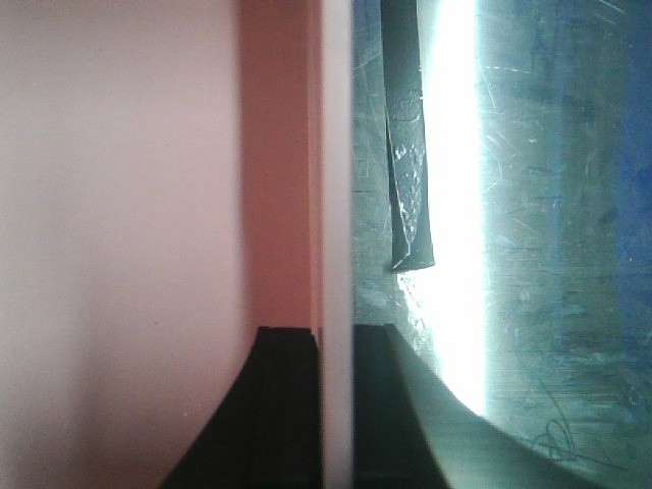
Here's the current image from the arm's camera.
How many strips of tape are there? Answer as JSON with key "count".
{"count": 1}
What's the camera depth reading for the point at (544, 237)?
Roughly 8.4 in.
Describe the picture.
A close-up shows a pinkish object with an upright edge on the left, a scratched, shiny metallic surface with a dark strip of tape on the right, and dark gripper fingers at the bottom.
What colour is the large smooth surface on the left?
Pale pink
